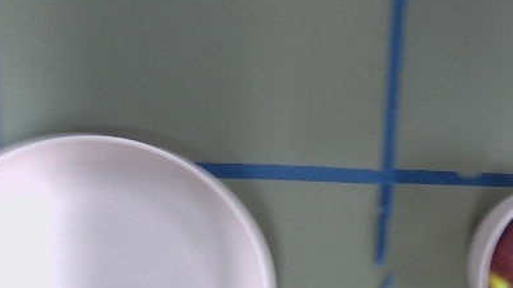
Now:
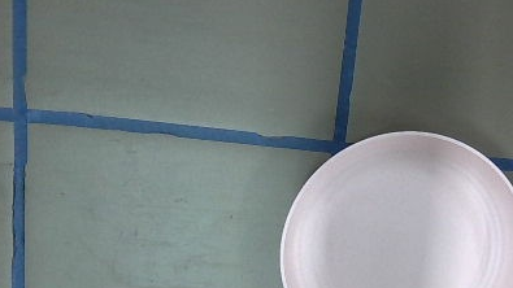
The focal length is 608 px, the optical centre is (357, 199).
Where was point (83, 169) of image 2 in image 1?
out of view
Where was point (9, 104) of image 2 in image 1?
out of view
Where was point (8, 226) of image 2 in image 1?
out of view
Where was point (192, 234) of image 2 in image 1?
out of view
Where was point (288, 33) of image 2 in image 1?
out of view
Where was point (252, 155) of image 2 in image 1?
out of view
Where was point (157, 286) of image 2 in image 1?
out of view
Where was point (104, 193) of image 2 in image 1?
out of view
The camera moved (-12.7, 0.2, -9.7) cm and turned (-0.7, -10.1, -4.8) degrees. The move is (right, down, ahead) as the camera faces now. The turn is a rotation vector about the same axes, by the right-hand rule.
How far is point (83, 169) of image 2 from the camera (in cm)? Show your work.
Same point in image 1: out of view, so can't triangulate
Estimated depth ≈ 46.4 cm
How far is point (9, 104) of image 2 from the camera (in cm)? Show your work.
Same point in image 1: out of view, so can't triangulate
Estimated depth ≈ 44.9 cm
